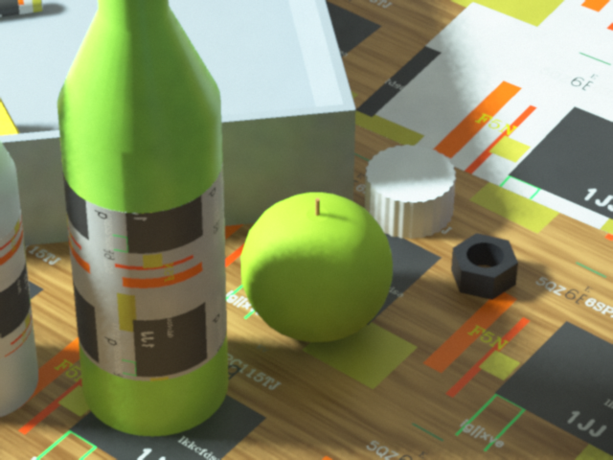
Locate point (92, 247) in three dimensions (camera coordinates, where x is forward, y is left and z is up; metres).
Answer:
(1.000, 0.101, -0.008)

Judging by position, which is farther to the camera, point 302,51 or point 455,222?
point 302,51

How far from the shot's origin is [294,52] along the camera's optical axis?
51.78 inches

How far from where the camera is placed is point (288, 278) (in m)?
1.08

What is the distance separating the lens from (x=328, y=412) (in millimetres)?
1087

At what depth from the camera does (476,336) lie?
3.707 feet

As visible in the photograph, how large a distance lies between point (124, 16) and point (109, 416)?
239 millimetres

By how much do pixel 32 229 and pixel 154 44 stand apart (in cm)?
26.5

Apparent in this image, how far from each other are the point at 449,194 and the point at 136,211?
0.26 m

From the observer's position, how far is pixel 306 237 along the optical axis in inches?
42.56

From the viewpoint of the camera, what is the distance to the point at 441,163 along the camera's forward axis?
1197 mm

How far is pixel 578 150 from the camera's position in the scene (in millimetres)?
1248

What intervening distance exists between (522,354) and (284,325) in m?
0.13

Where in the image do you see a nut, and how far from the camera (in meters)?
[488,256], 1.168 meters

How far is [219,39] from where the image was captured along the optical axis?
1.32 m

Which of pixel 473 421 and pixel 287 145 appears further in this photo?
pixel 287 145

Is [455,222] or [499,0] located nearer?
[455,222]

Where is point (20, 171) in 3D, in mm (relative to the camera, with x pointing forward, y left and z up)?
(1147, 155, 32)
